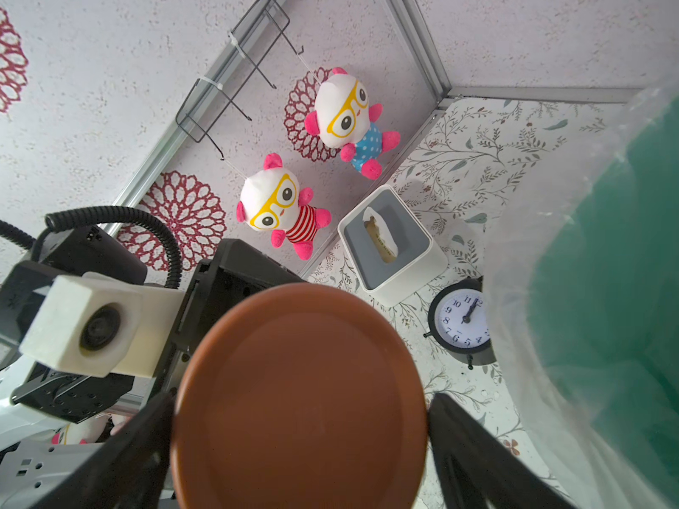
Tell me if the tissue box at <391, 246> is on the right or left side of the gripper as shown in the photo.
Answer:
Right
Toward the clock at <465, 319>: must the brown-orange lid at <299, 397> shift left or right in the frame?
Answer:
Right
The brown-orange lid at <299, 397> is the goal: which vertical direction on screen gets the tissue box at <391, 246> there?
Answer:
Down
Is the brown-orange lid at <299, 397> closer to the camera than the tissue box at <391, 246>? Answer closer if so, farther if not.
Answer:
Closer
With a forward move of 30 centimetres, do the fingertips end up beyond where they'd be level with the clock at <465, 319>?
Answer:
Yes
